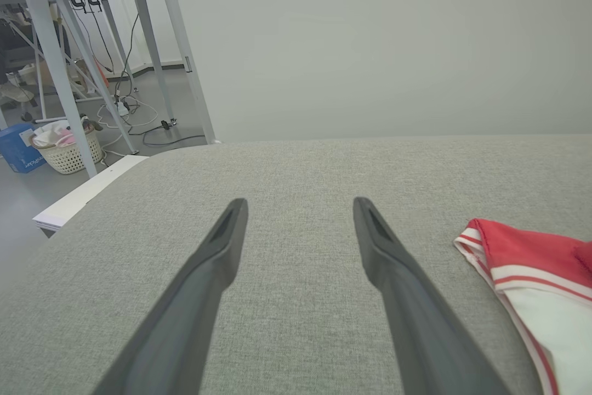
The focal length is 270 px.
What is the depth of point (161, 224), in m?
0.29
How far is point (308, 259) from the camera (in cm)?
22.8
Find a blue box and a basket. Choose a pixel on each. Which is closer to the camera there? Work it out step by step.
Blue box: pixel (24, 159), depth ~ 130.6 cm
Basket: pixel (63, 158), depth ~ 117.5 cm
Depths: 117.5 < 130.6
Closer: basket
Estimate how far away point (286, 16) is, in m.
0.53
